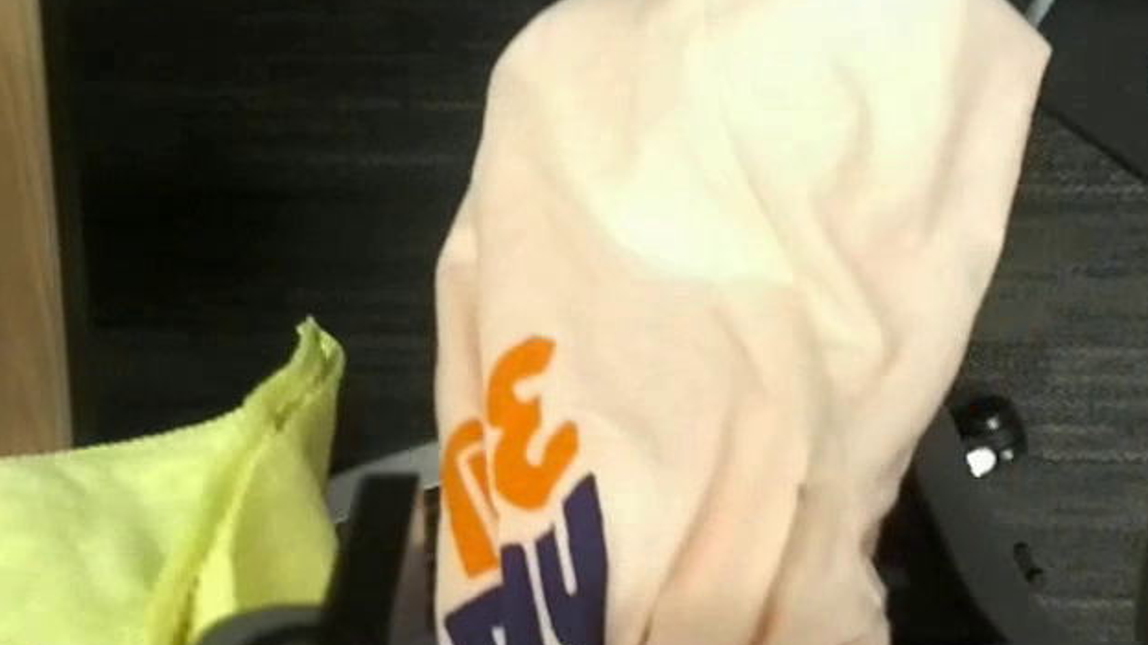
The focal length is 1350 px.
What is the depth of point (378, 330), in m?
1.427
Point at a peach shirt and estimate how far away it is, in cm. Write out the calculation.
Position in the image: (710, 222)
Endpoints: (435, 310), (949, 387)
Apparent size = sqrt((949 - 435)^2 + (387 - 310)^2) = 520 px
Physical size ≈ 12.7 cm
Depth = focal length * physical size / apparent size = 1350 * 12.7 / 520 = 33.0 cm
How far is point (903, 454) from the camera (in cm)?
31.9
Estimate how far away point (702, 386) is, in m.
0.295
